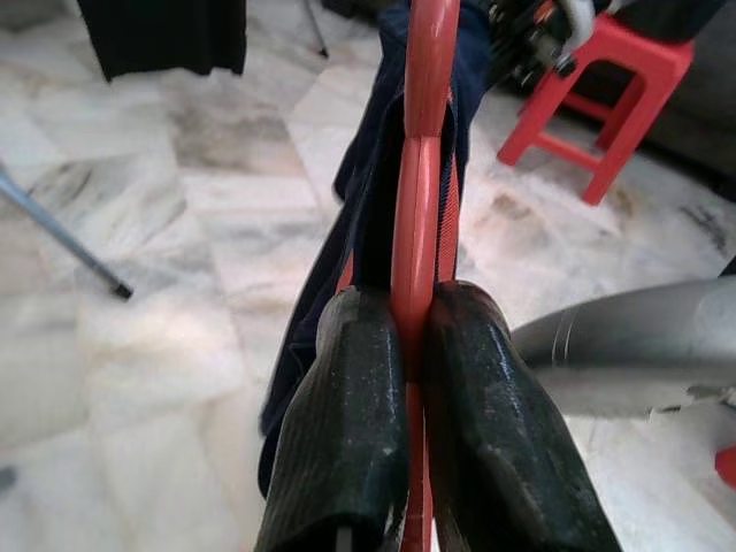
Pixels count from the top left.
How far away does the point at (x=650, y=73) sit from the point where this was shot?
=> 1070 millimetres from the camera.
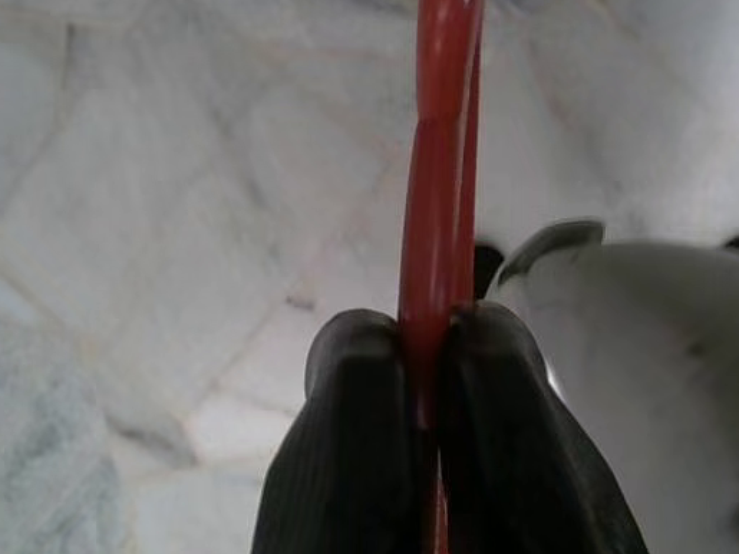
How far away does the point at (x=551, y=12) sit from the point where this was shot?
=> 578 millimetres from the camera.
